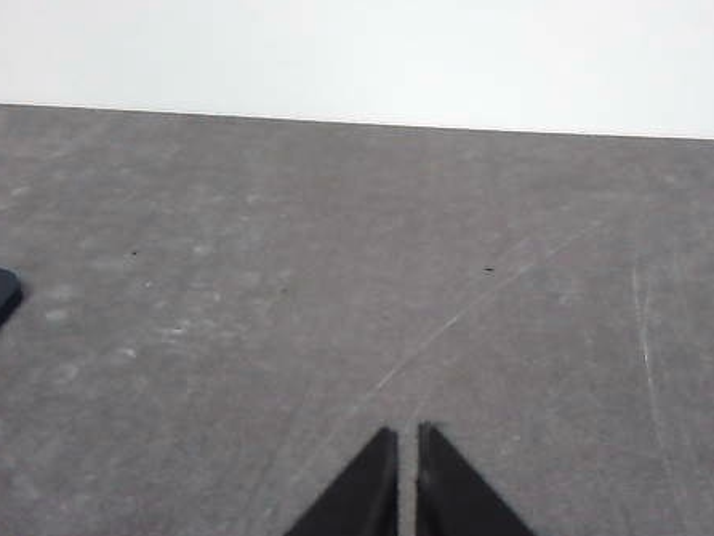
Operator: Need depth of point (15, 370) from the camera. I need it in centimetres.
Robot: 36.2 centimetres
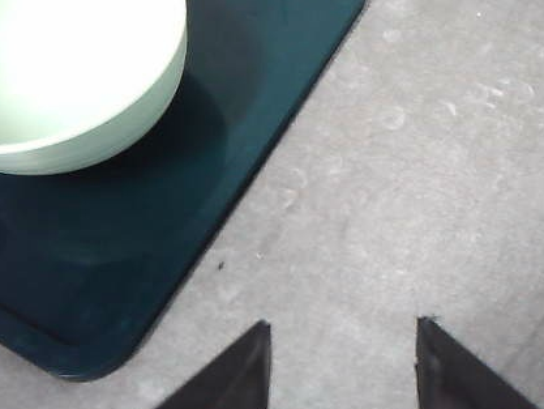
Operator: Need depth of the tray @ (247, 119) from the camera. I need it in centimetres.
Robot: 30.7 centimetres
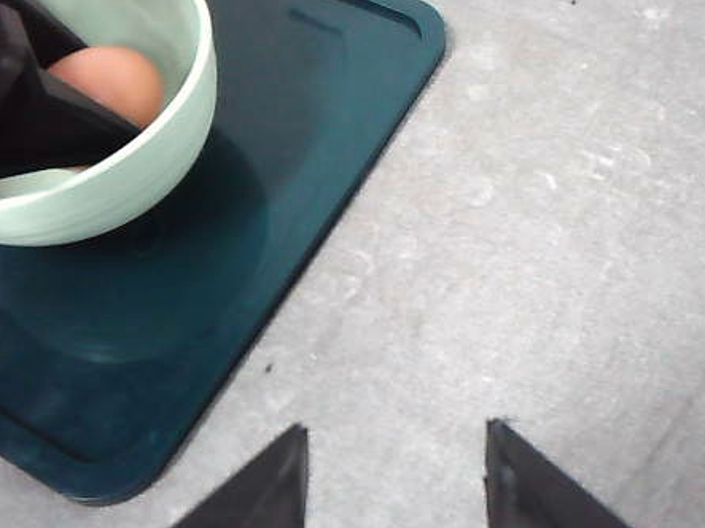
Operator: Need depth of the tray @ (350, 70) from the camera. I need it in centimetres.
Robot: 34.1 centimetres
